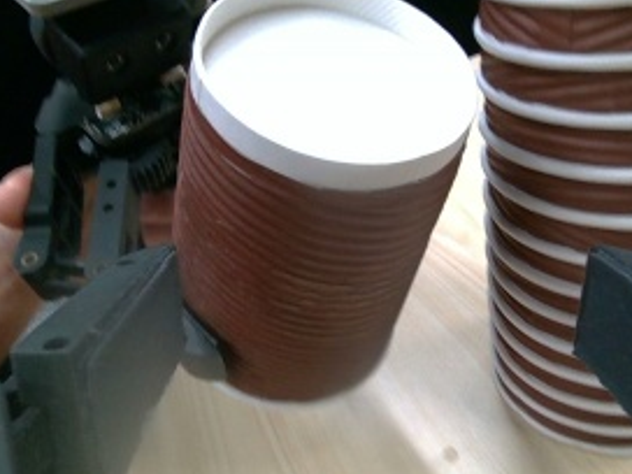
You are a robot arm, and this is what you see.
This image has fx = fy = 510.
Prompt: Compute the depth of the cup @ x=307, y=228 in camera coordinates. (in cm)
Response: 10.4 cm

Prompt: How far is pixel x=510, y=273 from pixel x=526, y=472 in cm?
Response: 8.5 cm

Prompt: How far does the camera sit from pixel x=510, y=273 in cm?
Response: 18.2 cm

Prompt: does pixel x=365, y=191 sit closer to the lens than pixel x=491, y=410 does
Response: Yes

Prompt: Find the distance between pixel x=526, y=472 and the camera. (in cm)
Response: 19.9 cm

Prompt: Compute the depth of pixel x=489, y=52 in camera coordinates. (in cm)
Response: 14.6 cm

